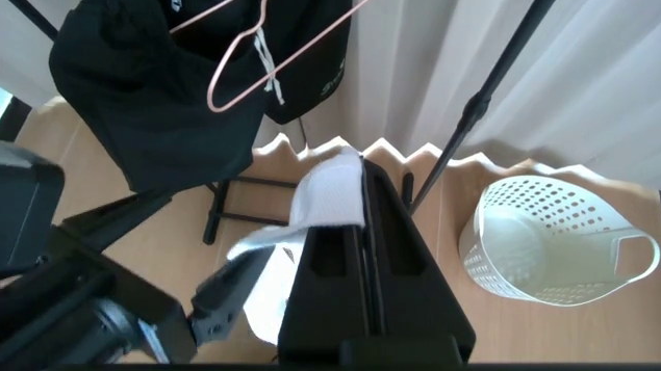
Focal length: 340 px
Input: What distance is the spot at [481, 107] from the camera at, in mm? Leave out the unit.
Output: 543
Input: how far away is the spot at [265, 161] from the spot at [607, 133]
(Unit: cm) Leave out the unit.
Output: 122.3
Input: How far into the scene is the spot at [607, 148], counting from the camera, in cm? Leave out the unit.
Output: 114.1
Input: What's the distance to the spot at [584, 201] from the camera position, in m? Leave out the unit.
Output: 1.044
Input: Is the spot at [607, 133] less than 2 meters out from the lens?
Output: yes
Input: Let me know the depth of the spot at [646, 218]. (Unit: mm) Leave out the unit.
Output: 1286
